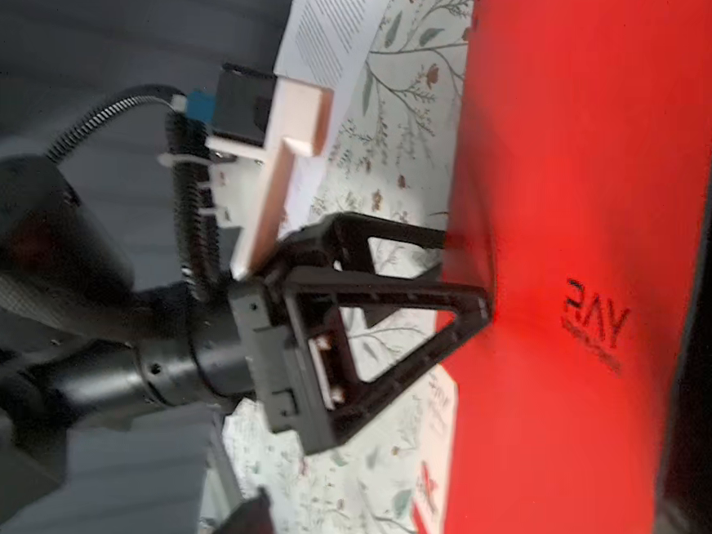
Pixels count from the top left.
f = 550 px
The camera's distance to the point at (264,336) is greater than its distance to the point at (589,417) by ten centimetres.
The camera sees the point at (136,47) at a depth of sixty-five centimetres.
In this photo, of the point at (506,376) and the point at (251,271), the one closer to the camera is the point at (506,376).
The point at (75,295) is at a depth of twenty-five centimetres.
From the look of it, the point at (86,271) is twenty-five centimetres from the camera.
The point at (506,376) and the point at (86,271) are seventeen centimetres apart.
As the crow flies, the point at (75,295) to the point at (589,417) is twenty centimetres.
